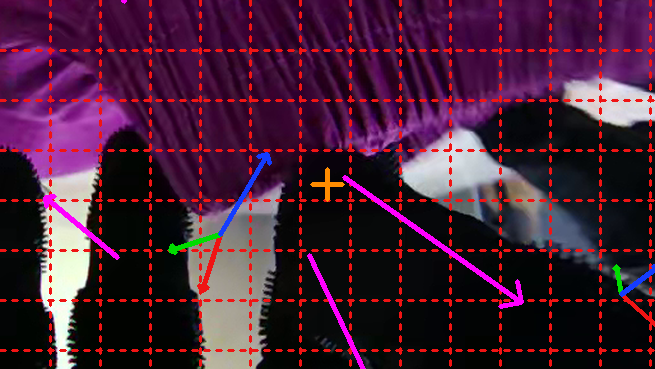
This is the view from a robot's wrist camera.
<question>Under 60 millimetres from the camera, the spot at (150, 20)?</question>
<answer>No</answer>
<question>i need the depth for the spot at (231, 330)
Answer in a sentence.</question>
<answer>The spot at (231, 330) has a depth from the camera of 727 millimetres.</answer>
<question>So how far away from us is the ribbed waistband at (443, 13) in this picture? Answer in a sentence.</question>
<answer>Along the camera's viewing axis, the ribbed waistband at (443, 13) is 113 millimetres out.</answer>
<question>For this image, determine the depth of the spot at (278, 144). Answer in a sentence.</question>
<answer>The camera depth at the spot at (278, 144) is 108 millimetres.</answer>
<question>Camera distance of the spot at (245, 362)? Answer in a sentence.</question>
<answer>By my estimate, the spot at (245, 362) is 736 millimetres from the camera.</answer>
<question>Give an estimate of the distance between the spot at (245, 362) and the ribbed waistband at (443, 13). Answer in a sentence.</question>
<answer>The spot at (245, 362) and the ribbed waistband at (443, 13) sit about 665 millimetres from each other.</answer>
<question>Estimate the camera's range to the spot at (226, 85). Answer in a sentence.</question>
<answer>Measured from the camera, the spot at (226, 85) is 105 millimetres away.</answer>
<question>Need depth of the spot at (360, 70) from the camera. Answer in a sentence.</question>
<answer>From where the picture was taken, the spot at (360, 70) is about 109 millimetres away.</answer>
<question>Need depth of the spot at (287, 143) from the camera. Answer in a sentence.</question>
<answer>The camera depth at the spot at (287, 143) is 108 millimetres.</answer>
